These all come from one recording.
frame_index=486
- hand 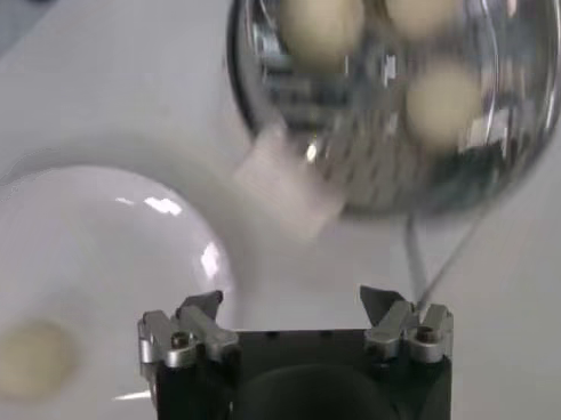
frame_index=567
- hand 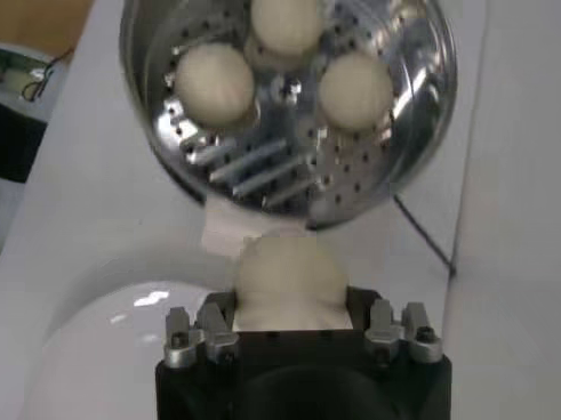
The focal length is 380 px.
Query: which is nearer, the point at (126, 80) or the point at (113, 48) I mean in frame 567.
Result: point at (126, 80)
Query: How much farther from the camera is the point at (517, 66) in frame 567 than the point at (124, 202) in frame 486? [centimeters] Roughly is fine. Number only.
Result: 16
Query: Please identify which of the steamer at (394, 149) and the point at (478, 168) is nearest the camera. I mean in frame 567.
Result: steamer at (394, 149)
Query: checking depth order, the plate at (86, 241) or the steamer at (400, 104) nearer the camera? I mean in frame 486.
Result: steamer
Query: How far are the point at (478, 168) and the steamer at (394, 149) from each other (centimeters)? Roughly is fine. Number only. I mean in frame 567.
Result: 25
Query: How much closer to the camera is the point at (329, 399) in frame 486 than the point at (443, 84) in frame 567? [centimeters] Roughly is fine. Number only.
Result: 23
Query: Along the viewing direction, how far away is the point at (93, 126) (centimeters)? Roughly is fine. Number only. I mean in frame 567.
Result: 51
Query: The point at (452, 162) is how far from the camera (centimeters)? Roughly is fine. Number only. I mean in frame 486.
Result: 36
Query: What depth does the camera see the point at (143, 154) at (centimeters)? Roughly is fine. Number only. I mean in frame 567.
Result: 51
